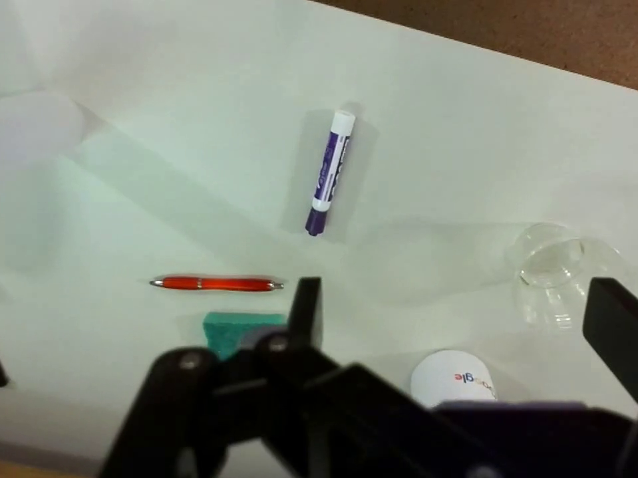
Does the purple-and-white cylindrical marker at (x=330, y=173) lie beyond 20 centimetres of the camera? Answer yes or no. Yes
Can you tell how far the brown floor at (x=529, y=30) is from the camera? 106.4 centimetres, roughly.
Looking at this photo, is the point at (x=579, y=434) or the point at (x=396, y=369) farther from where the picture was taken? The point at (x=396, y=369), it's more distant.
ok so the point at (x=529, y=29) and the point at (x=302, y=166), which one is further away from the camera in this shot The point at (x=529, y=29) is more distant.
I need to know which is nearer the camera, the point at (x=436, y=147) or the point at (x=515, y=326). The closer one is the point at (x=436, y=147).
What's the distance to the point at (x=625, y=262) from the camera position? 46.0 centimetres or so.
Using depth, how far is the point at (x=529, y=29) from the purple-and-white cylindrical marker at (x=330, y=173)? About 88.7 centimetres, straight-line.
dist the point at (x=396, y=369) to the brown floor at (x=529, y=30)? Straight line: 89.9 centimetres.
